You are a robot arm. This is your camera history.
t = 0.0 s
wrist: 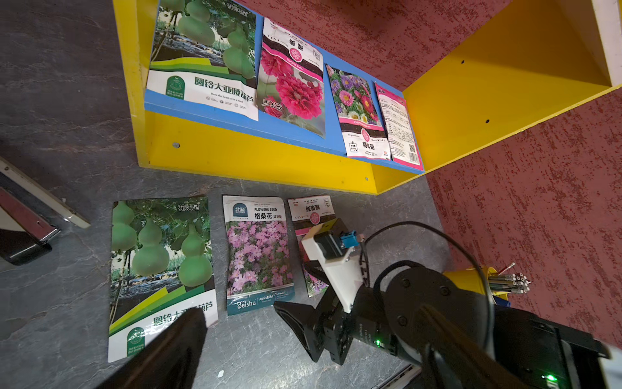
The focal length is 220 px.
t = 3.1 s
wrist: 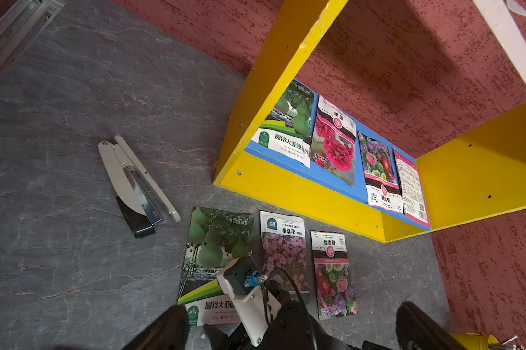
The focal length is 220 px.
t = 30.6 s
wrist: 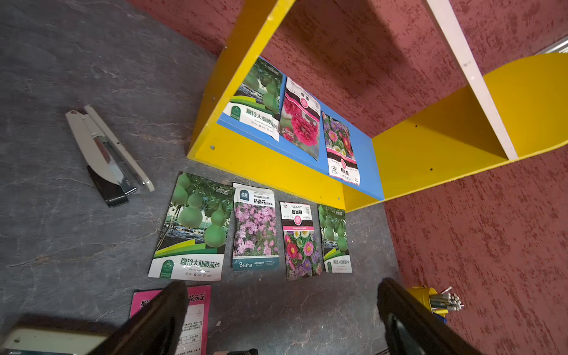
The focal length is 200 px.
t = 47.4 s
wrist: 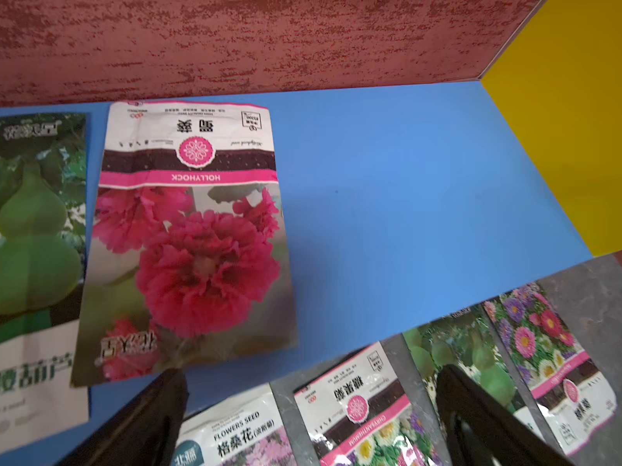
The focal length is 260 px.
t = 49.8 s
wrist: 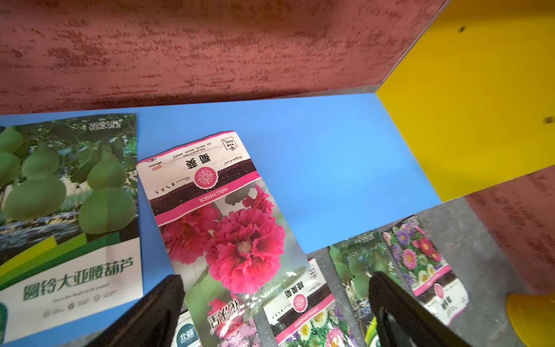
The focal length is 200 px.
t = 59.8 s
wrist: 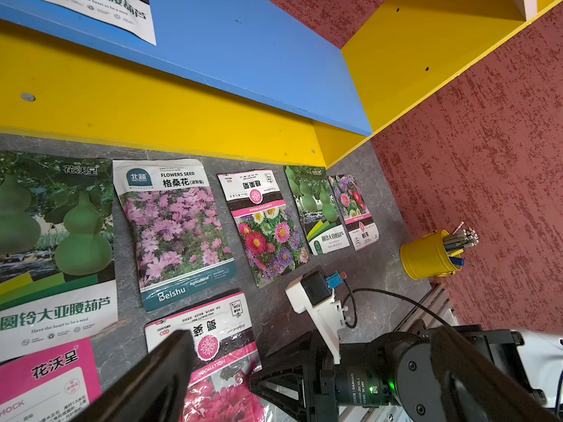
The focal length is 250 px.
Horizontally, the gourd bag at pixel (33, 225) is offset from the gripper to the left.
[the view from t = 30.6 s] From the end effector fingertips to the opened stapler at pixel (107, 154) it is 34.6 centimetres.
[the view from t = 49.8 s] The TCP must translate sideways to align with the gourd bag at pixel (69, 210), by 17.7 centimetres to the left.
